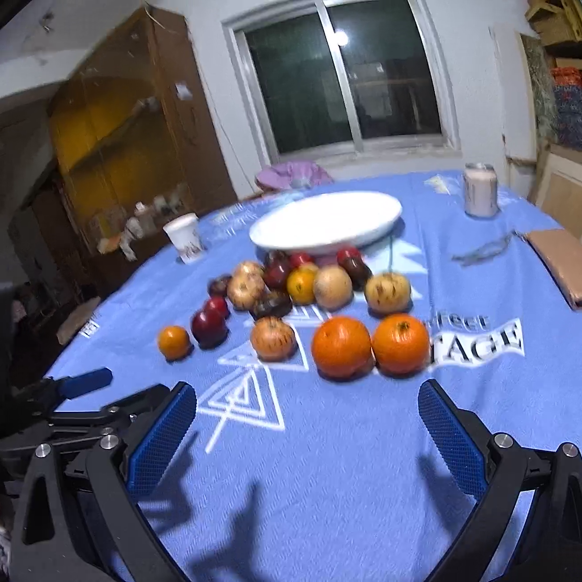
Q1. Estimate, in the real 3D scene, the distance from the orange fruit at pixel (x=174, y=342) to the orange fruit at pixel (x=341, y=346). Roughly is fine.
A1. roughly 179 mm

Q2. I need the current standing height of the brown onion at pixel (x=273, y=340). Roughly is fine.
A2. roughly 25 mm

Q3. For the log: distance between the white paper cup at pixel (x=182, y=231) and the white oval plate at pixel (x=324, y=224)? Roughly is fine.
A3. roughly 275 mm

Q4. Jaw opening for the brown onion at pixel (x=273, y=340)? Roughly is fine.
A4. roughly 40 mm

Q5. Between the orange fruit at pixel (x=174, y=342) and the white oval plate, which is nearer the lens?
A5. the orange fruit

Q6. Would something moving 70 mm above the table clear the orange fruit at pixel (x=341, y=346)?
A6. yes

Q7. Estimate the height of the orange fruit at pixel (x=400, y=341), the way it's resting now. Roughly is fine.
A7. roughly 33 mm

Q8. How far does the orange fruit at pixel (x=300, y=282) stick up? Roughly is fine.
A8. roughly 29 mm

